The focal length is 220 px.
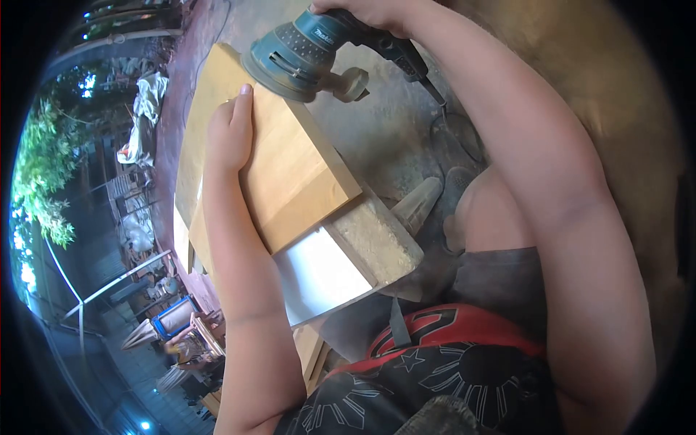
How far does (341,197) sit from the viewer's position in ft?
0.745

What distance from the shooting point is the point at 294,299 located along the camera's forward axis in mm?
390

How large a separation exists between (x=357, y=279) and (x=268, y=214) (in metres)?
0.151

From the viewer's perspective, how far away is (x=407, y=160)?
713 mm

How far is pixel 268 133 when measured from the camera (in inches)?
9.59

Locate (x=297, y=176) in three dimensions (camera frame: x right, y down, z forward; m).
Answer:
(-0.061, -0.056, 0.245)

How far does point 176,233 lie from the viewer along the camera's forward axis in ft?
2.903

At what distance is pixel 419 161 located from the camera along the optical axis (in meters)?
0.692

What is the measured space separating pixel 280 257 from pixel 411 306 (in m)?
0.368

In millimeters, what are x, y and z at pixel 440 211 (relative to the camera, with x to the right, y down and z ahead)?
(306, -48, 719)

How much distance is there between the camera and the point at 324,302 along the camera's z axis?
356mm

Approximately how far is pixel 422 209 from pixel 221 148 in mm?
365

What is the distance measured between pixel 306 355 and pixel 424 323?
0.662 meters

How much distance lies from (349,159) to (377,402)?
760 mm

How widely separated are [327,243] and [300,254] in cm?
6.4

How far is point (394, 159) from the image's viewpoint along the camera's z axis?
2.396 feet

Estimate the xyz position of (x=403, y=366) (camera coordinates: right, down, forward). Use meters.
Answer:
(0.062, 0.165, 0.219)

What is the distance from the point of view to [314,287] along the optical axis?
1.161 feet
